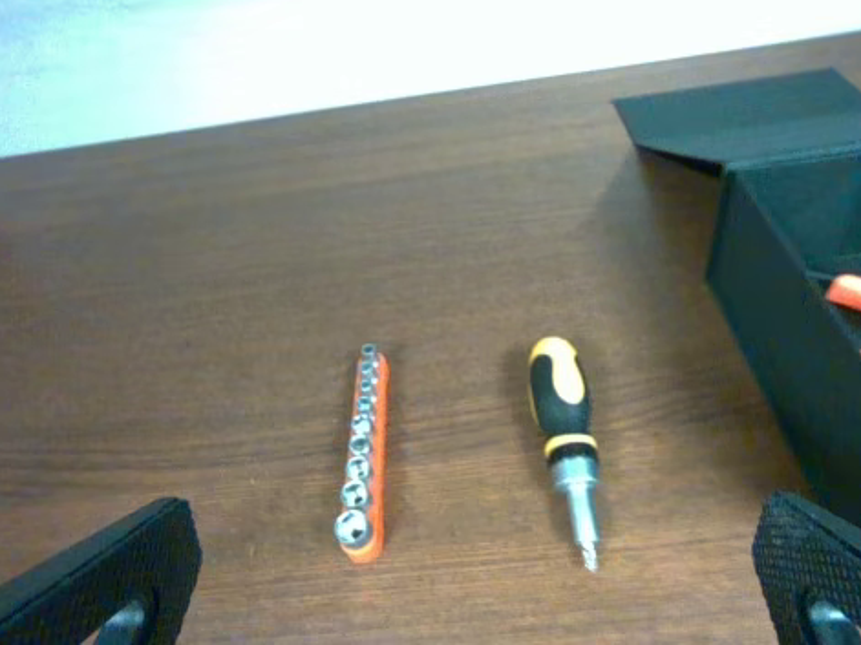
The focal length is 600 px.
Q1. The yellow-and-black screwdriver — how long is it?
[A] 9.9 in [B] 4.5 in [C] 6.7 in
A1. [B]

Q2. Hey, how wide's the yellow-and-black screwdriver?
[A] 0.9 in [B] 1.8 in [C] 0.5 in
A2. [A]

